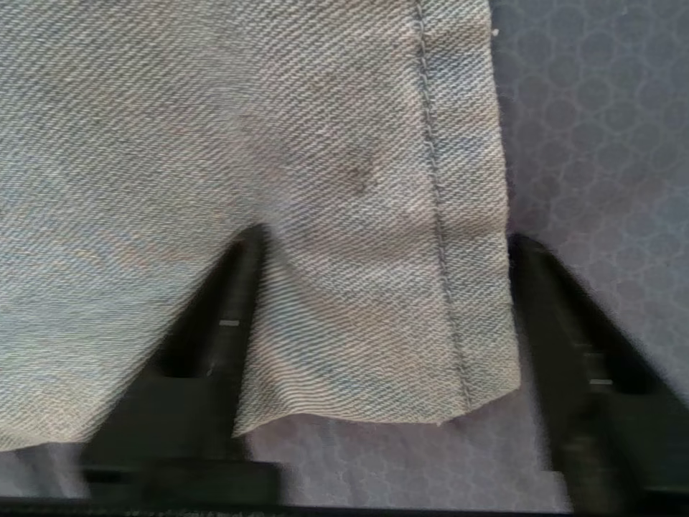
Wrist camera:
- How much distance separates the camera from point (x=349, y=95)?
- 0.097m
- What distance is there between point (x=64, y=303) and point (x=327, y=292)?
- 0.074m
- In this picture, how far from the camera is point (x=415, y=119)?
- 0.097m
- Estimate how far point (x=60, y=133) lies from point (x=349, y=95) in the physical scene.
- 0.072m
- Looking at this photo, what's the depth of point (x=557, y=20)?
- 0.106m
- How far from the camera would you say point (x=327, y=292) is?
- 0.118m
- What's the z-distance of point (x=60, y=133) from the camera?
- 0.112m
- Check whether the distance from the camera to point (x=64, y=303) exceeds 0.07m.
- yes
